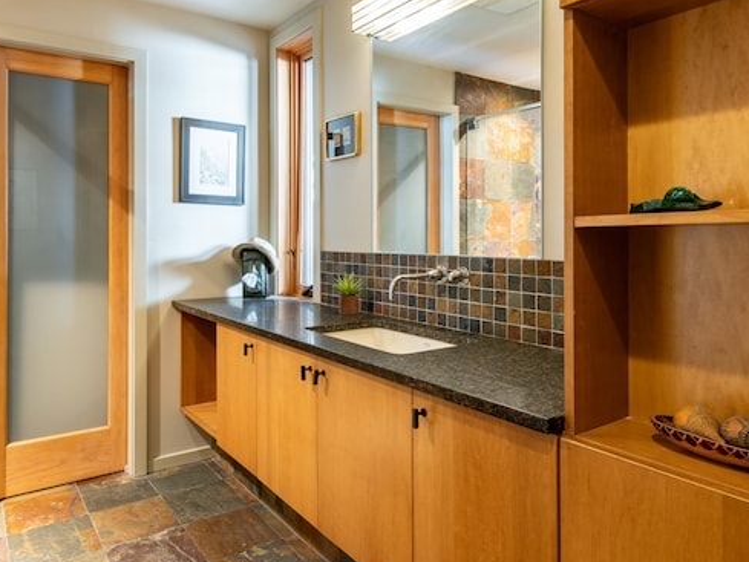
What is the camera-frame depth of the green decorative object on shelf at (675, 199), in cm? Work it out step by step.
Edge pixels: (629, 207), (722, 203)
Physical size across the line of sight ≈ 17.8 cm
Apparent size = √((722 − 629)² + (207 − 203)²) = 93 px
Focal length ≈ 540 px
Depth = focal length × physical size / apparent size = 540 × 17.8 / 93 = 103.4 cm
